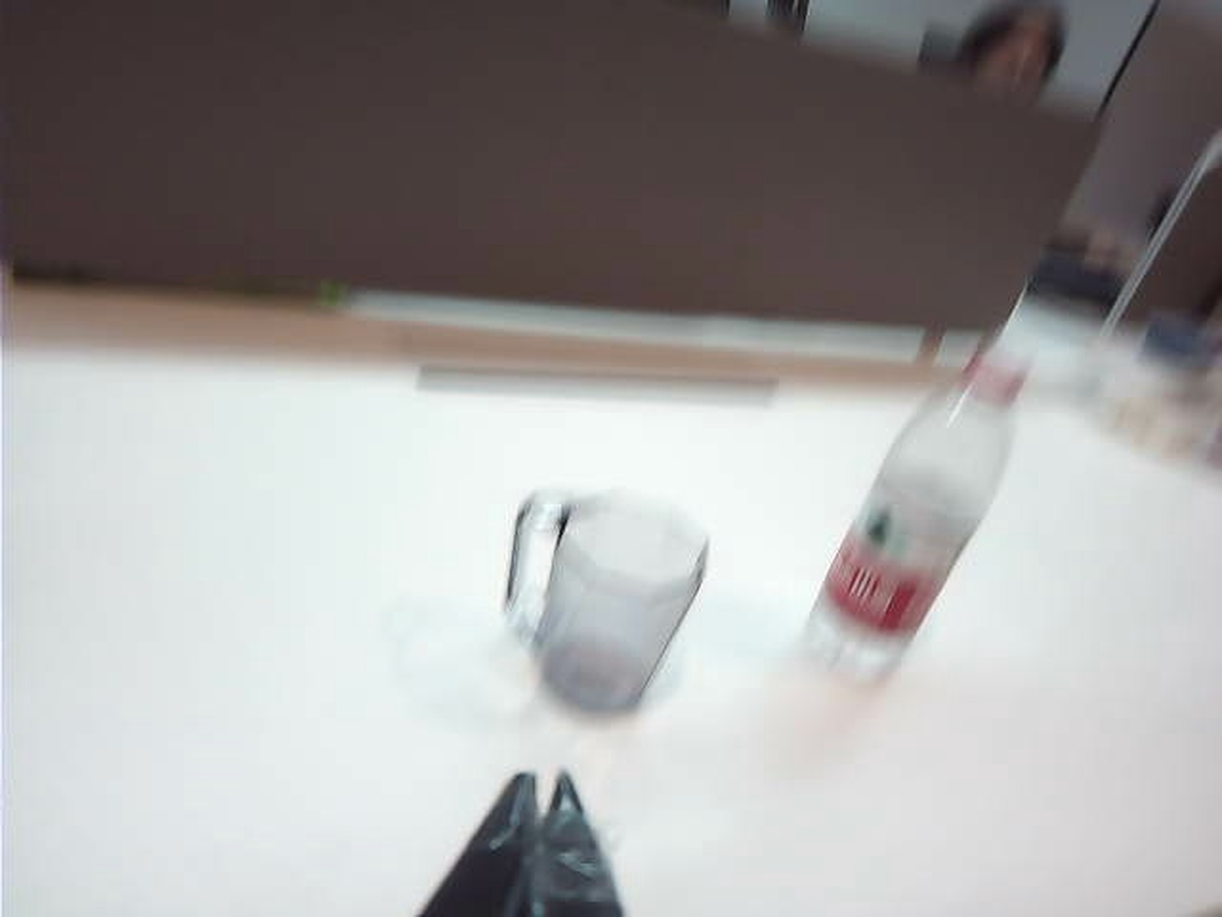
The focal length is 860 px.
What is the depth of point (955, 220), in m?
1.02
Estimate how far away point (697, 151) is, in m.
0.86
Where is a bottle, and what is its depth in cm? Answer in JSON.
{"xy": [930, 495], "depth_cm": 48.8}
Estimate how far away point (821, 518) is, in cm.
71.9
